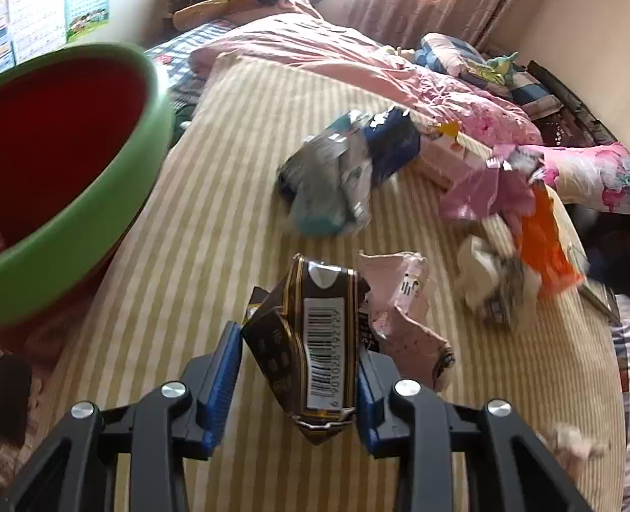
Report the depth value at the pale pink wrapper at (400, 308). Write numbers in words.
Twelve centimetres.
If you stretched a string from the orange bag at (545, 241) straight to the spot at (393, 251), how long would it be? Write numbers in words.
Sixteen centimetres.
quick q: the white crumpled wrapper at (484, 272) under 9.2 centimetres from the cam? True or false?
False.
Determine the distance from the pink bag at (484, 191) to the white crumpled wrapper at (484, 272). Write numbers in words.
Six centimetres.
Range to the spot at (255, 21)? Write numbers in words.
Ninety-three centimetres.
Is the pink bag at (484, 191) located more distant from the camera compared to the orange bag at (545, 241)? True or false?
False.
